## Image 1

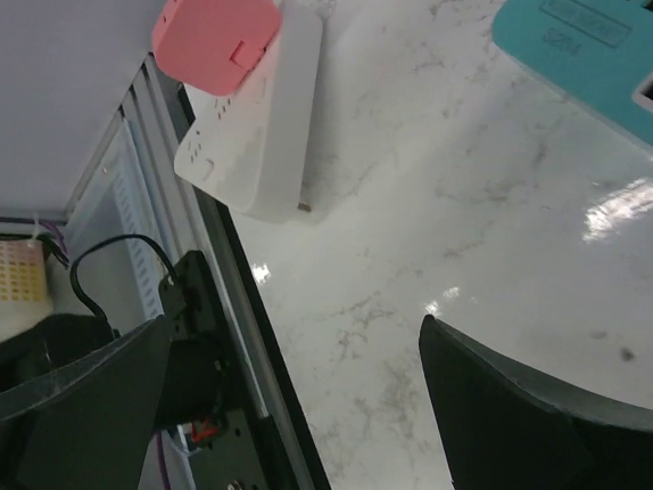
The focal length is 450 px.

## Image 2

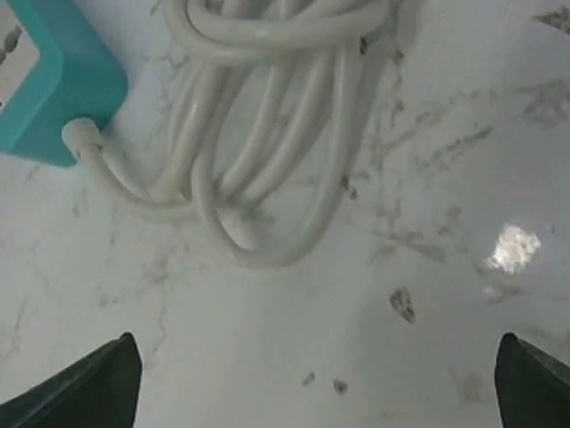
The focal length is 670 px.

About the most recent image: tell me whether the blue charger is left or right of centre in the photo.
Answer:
left
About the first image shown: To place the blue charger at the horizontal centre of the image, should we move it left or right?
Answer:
left
